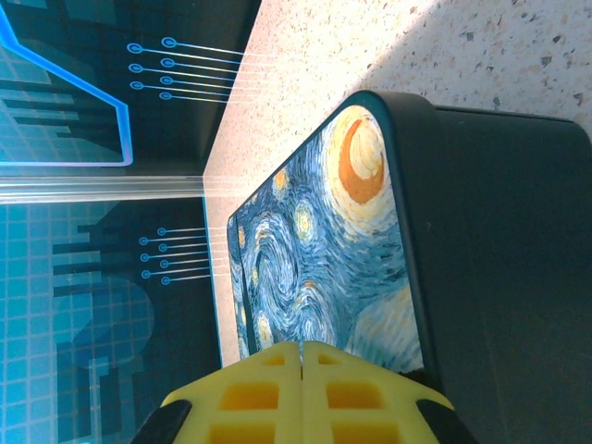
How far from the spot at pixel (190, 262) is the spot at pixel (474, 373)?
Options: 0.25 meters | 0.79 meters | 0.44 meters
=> 0.79 meters
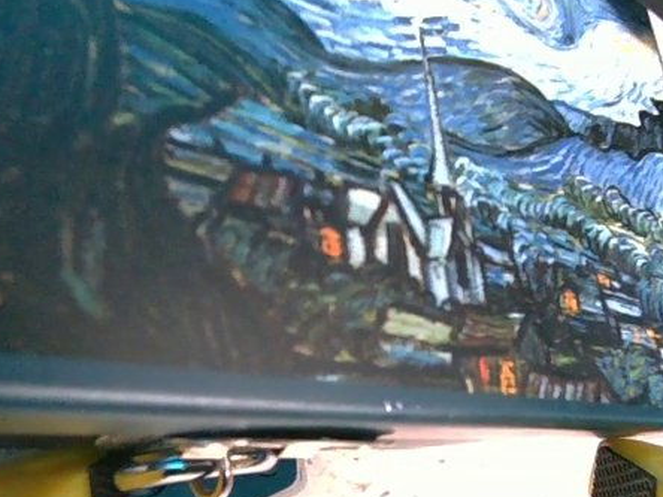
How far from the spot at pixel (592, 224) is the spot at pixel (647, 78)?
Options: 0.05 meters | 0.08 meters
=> 0.05 meters
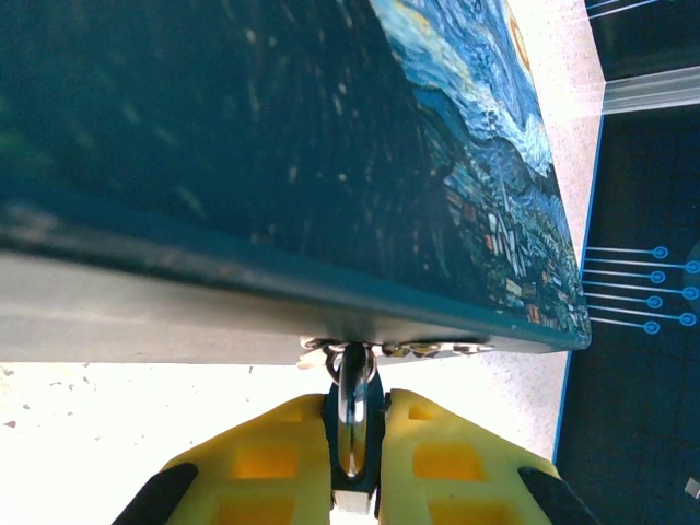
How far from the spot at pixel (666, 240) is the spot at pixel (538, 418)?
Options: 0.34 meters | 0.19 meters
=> 0.34 meters
